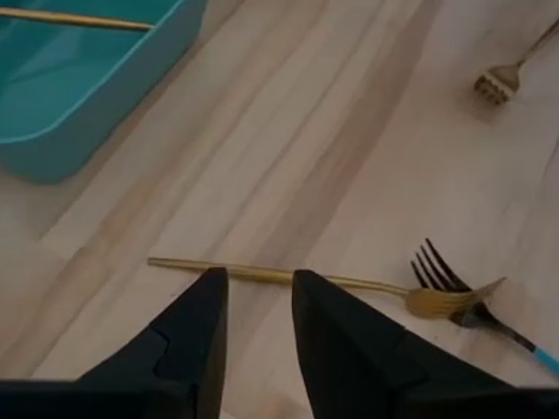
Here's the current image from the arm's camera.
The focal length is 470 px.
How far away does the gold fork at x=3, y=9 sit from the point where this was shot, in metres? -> 0.285 metres
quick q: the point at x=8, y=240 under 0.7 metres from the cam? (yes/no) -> yes
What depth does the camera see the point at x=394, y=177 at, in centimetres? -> 33.5 centimetres
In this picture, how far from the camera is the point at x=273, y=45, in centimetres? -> 35.9 centimetres
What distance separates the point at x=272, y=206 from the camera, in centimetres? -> 31.1 centimetres
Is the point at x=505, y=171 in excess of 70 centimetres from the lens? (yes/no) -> no
